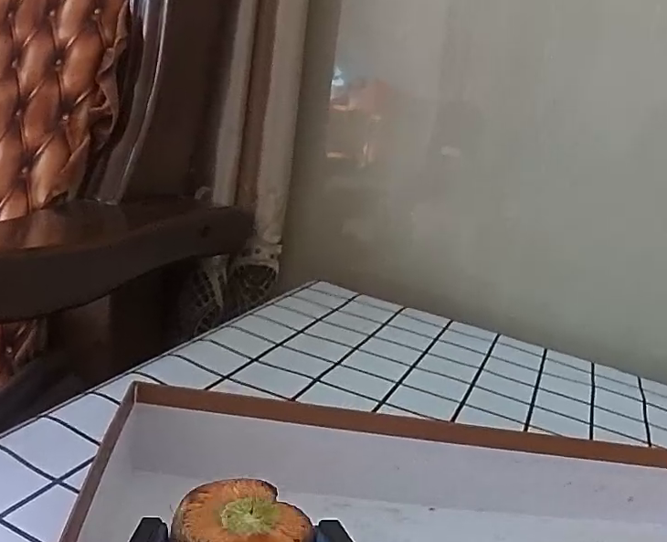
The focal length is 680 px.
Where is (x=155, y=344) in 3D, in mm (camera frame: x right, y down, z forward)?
(-161, 65, 605)

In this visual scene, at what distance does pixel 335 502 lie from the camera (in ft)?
0.992

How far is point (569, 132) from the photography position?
615mm

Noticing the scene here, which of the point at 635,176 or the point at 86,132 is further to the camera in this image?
the point at 635,176

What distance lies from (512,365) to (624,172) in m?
0.221

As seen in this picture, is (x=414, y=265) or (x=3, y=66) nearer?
(x=3, y=66)

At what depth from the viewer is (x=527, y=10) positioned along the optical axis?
610mm

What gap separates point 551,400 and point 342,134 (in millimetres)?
348

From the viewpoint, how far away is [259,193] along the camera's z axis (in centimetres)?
68.8

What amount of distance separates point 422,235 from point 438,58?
0.178 m

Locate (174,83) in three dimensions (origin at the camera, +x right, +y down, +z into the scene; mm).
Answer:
(-136, -169, 581)

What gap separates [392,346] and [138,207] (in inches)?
9.27

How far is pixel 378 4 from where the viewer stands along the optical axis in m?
0.660

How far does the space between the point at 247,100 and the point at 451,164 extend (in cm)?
21.2

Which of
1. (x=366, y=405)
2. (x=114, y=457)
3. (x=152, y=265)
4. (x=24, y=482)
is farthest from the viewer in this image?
(x=152, y=265)

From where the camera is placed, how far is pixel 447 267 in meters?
0.675

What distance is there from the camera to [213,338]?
0.484 meters

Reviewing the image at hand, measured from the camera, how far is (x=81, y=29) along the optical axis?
22.04 inches

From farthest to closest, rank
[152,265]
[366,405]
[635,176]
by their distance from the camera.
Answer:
[635,176] → [152,265] → [366,405]

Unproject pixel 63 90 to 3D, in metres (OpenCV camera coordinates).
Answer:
(-0.231, -0.165, 0.557)

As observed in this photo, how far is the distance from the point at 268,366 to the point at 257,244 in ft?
0.871

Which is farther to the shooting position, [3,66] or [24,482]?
[3,66]

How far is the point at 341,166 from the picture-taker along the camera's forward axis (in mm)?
701
